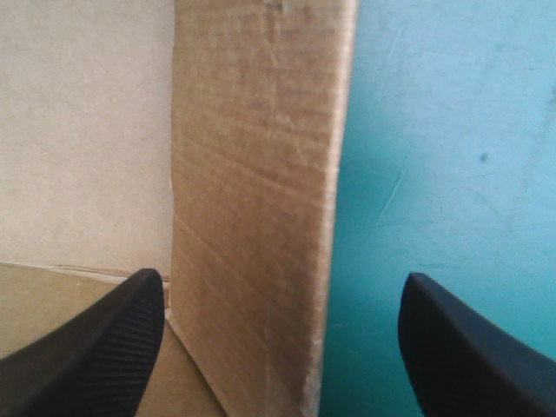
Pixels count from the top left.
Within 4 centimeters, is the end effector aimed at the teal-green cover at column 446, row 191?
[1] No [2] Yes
1
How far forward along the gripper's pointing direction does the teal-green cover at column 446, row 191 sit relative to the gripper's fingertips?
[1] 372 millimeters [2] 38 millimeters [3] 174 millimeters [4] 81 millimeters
4
